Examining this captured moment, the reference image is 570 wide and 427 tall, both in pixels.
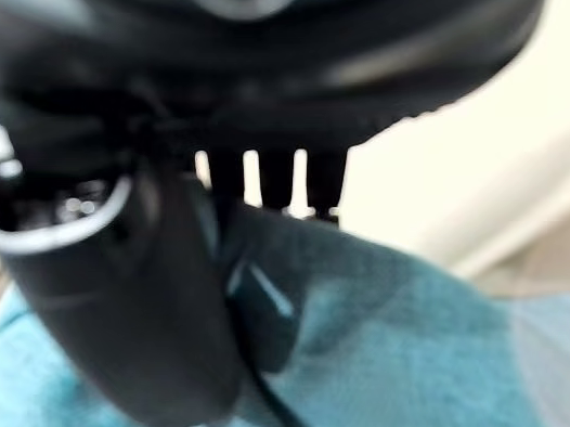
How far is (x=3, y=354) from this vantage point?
0.088 meters

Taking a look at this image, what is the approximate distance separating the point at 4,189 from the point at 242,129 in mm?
48

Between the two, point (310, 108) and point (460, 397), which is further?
point (460, 397)

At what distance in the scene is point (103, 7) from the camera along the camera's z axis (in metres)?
0.044

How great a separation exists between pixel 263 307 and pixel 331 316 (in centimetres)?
1.9

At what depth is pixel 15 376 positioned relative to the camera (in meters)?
0.087

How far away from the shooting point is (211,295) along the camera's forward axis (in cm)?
7.9

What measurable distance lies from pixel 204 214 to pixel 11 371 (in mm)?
71

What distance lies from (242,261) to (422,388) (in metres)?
0.062

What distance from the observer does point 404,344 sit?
0.097 m

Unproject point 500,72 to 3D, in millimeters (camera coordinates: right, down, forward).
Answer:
(40, -26, 63)

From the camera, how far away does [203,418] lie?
0.281ft

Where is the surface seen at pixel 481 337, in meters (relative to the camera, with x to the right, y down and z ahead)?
(0.058, 0.036, 0.099)

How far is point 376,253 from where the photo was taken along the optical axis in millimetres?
97

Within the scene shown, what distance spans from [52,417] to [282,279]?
0.244ft

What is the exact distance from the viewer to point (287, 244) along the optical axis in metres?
0.097

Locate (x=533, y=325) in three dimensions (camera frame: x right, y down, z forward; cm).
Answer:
(10.6, 4.8, 14.5)

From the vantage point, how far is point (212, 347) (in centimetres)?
8.0

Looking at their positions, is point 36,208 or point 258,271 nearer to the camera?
point 36,208

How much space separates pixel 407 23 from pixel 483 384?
0.323 feet
